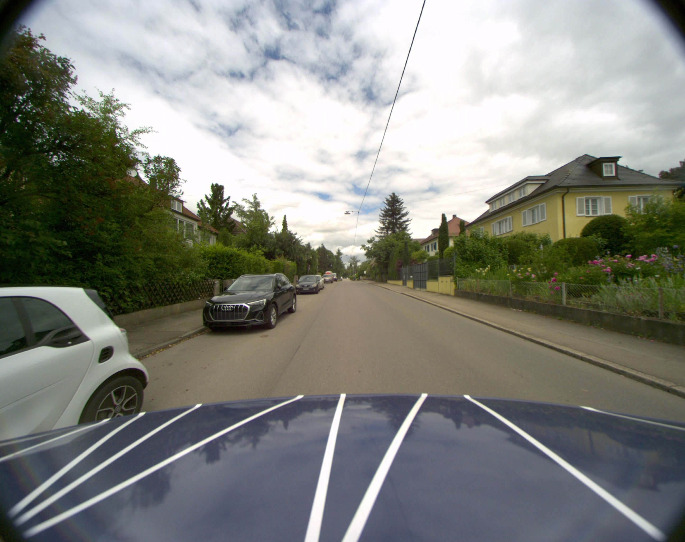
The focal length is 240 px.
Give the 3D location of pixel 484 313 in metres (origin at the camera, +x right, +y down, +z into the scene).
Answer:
(5.04, 1.42, 8.60)

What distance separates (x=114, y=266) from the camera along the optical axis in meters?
6.21

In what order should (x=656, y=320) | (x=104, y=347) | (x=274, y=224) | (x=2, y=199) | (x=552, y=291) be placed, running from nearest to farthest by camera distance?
(x=104, y=347) < (x=2, y=199) < (x=656, y=320) < (x=552, y=291) < (x=274, y=224)

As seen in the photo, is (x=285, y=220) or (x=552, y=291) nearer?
(x=552, y=291)

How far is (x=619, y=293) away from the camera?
5.77 m

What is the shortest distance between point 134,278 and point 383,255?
28005 mm

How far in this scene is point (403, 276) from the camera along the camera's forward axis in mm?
24552

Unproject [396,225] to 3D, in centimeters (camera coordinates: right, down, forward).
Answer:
(1151, -1073, 5316)

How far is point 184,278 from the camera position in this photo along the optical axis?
9.13 meters

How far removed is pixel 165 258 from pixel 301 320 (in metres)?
5.68

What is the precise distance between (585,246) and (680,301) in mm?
10155

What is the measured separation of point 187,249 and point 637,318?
1383 centimetres

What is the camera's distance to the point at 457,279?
1294 centimetres

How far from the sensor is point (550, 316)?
6.98 metres

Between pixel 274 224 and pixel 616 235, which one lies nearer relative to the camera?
pixel 616 235

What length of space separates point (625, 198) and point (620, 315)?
19971mm

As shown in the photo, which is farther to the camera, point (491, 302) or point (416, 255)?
point (416, 255)

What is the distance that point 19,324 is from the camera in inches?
71.6

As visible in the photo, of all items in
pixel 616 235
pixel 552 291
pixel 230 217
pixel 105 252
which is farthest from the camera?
pixel 230 217

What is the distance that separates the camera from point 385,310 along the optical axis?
10146 millimetres

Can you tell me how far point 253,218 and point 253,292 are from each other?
27.8 metres

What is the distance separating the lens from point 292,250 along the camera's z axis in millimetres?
31006

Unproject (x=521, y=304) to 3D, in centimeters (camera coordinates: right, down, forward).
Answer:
(599, 104, 811)
